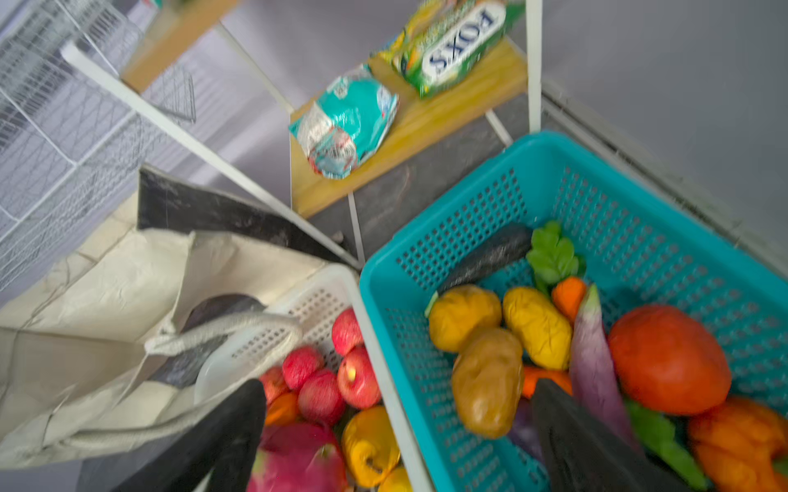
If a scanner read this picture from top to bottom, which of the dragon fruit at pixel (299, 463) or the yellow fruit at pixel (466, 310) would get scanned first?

the yellow fruit

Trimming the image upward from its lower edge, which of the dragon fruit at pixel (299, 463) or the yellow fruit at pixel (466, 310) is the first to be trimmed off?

the dragon fruit

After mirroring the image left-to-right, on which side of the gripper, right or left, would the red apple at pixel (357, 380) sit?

right

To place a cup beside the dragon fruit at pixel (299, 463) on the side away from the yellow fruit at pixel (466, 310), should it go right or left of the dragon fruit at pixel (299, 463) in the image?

left

